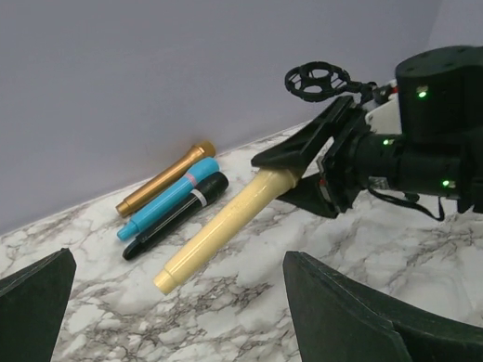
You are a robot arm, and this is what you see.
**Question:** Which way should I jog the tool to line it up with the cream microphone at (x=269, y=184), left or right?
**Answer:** right

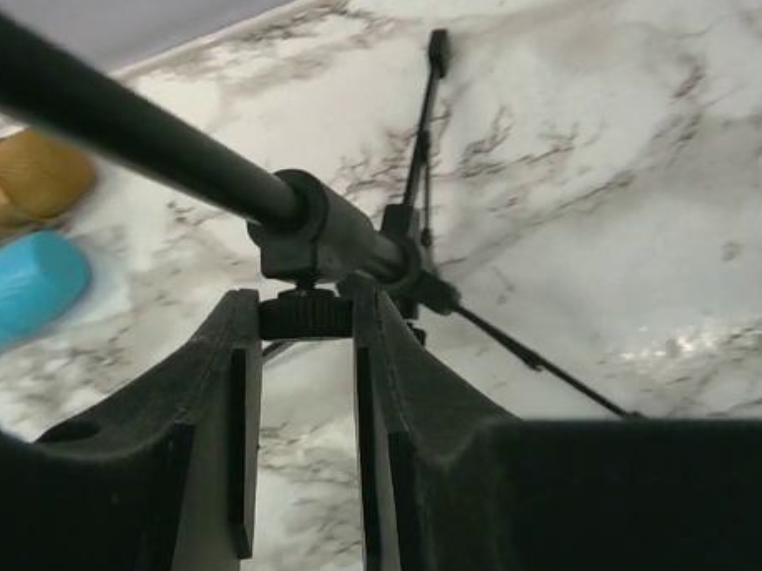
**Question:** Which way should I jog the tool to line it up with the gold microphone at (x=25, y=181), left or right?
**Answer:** left

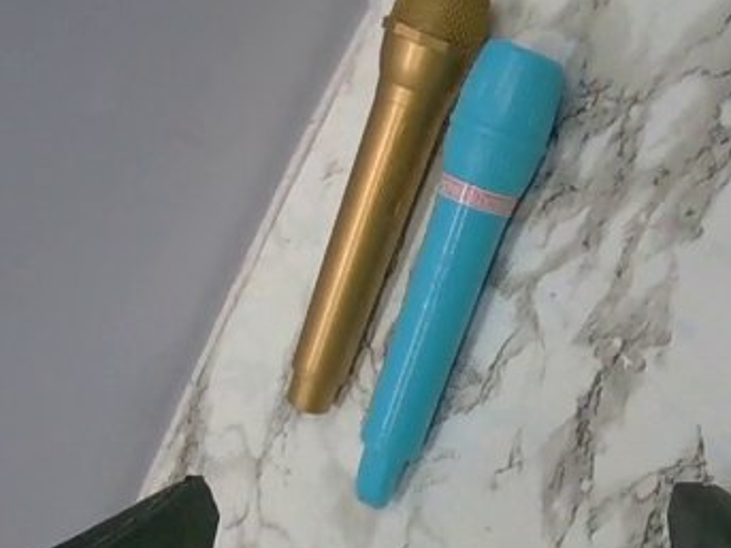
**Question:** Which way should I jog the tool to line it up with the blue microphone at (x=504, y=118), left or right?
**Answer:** right

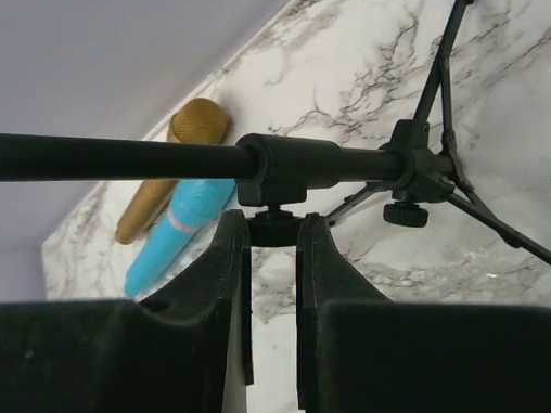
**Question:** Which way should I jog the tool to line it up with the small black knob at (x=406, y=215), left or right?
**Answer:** right

